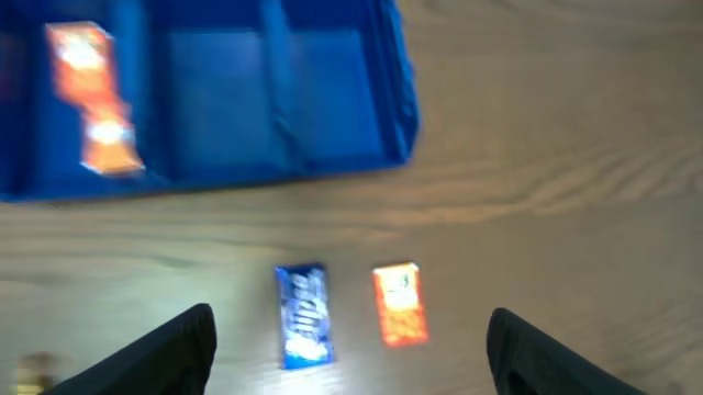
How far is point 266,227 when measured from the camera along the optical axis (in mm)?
285

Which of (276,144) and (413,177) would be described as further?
(413,177)

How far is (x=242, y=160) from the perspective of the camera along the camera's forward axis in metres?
0.275

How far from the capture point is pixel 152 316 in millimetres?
255

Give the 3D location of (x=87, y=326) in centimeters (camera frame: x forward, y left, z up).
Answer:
(24.5, 17.8, -8.9)

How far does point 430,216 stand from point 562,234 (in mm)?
133

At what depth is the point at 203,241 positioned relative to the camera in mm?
274

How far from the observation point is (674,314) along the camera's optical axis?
33.7 cm

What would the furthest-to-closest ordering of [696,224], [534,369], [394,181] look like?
[696,224], [394,181], [534,369]

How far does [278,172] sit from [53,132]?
0.163 m

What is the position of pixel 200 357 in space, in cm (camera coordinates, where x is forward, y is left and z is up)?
(9.4, 3.8, -4.2)

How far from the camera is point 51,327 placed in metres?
0.241

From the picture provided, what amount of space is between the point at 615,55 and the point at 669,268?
23.6 centimetres

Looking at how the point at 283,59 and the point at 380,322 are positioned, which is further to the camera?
the point at 380,322

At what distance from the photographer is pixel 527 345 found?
0.234 ft

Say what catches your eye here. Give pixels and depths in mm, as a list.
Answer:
- orange candy packet (398, 304): 284 mm
- blue candy packet (304, 314): 261 mm

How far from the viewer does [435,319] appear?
0.949 ft

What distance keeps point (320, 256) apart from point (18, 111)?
0.770 ft
